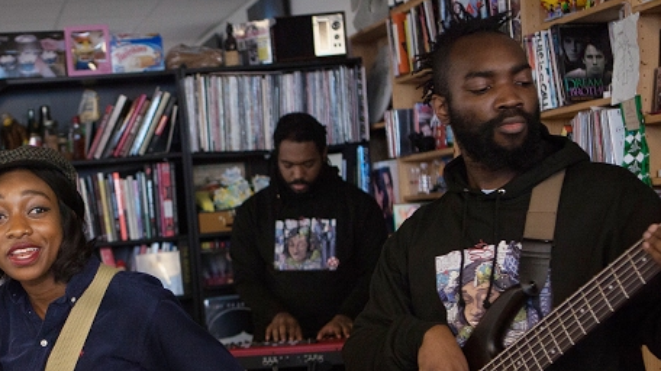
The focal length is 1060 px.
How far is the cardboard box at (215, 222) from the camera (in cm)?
549.2
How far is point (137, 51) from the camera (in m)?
5.523
